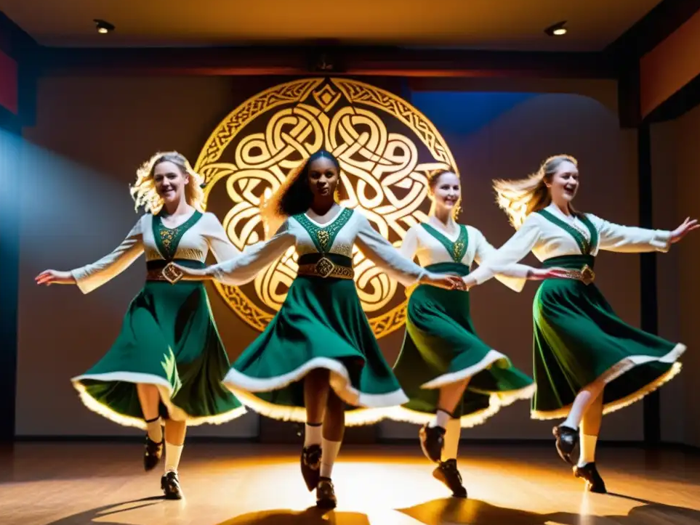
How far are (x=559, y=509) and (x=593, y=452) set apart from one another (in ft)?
2.07

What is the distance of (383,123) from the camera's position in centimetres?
578

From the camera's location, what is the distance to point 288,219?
11.2 feet

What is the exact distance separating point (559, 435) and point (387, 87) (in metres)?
3.13

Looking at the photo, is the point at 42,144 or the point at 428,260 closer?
the point at 428,260

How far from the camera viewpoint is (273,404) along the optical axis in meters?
3.27

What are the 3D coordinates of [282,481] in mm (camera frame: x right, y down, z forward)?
(-327, 1061, 4014)

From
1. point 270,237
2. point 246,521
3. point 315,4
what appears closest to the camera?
point 246,521

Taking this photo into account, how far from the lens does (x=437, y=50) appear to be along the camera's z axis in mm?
5838

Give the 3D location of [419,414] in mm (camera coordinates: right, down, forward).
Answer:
(319, 695, 3805)

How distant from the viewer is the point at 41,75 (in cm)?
589

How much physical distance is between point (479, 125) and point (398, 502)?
129 inches

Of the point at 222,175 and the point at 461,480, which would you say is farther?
the point at 222,175

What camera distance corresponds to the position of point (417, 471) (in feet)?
14.6

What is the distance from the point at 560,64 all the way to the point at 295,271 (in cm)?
238

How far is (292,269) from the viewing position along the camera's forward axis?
564 centimetres

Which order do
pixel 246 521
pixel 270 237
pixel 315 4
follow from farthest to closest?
pixel 315 4
pixel 270 237
pixel 246 521

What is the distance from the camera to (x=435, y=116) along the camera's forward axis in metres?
5.96

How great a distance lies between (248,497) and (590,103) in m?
3.90

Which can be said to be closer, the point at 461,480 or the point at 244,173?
the point at 461,480

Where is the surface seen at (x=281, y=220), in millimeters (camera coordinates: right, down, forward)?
(-289, -178, 3514)

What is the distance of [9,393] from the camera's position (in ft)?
18.9

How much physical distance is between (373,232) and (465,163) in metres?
2.66
